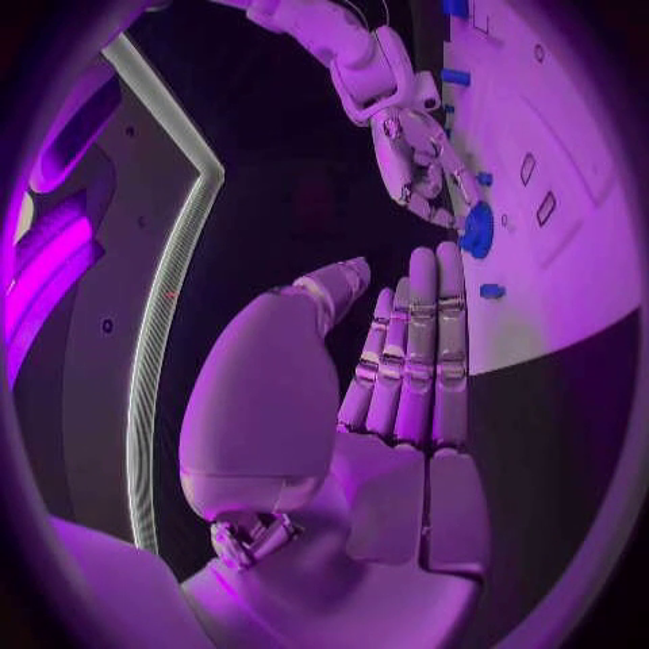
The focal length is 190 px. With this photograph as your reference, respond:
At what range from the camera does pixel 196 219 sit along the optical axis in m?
1.30

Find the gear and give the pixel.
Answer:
(476, 234)

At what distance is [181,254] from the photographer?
116.1cm

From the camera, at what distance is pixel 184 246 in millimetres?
1187

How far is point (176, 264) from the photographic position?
111.9 cm

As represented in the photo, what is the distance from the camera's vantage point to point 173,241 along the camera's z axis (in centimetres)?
112.7
